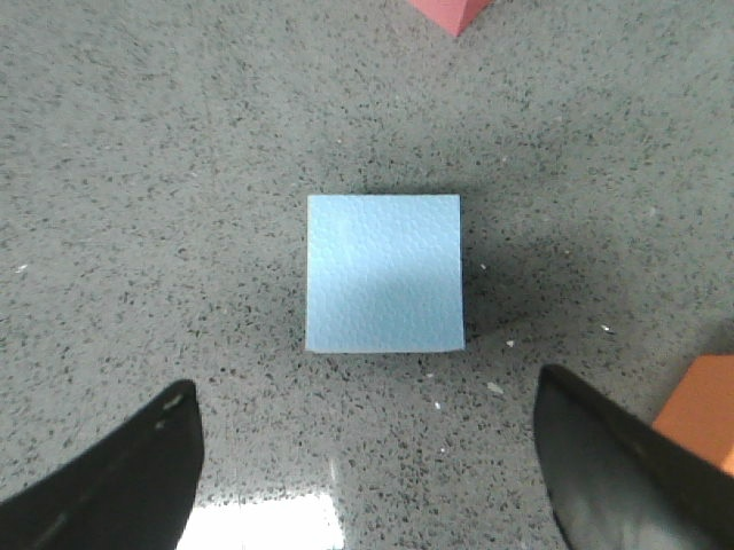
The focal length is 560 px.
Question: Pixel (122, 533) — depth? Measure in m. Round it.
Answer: 0.08m

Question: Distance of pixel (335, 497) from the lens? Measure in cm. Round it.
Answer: 26cm

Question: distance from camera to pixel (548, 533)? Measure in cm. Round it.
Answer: 26cm

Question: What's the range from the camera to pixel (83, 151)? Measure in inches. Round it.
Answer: 11in

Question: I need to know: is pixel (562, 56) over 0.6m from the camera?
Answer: no

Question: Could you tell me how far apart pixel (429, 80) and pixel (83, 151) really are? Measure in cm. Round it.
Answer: 18cm

